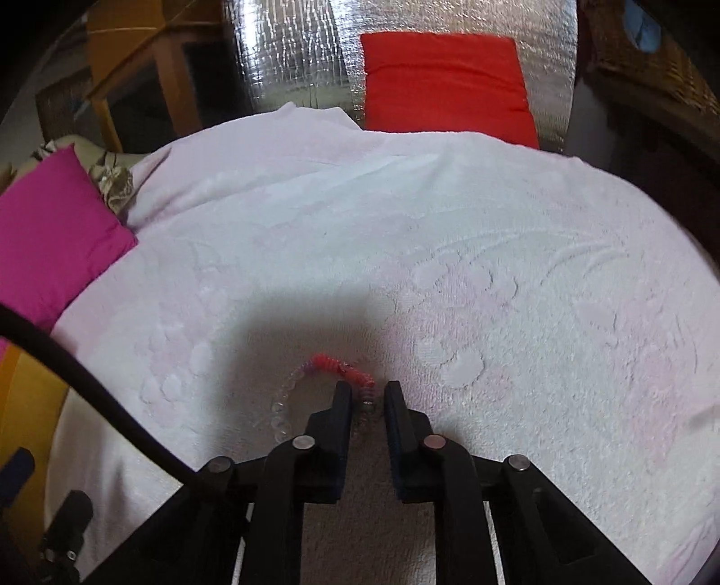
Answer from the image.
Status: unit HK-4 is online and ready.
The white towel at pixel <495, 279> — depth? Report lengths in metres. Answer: 0.158
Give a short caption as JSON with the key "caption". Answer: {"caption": "A black gripper over a beaded loop on a pale cloth"}
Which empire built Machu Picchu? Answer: Machu Picchu was built by the Inca Empire.
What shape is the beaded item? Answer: A curved loop
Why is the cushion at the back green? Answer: The cushion at the back is actually red, not green.
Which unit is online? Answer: The unit that is online is HK-4.
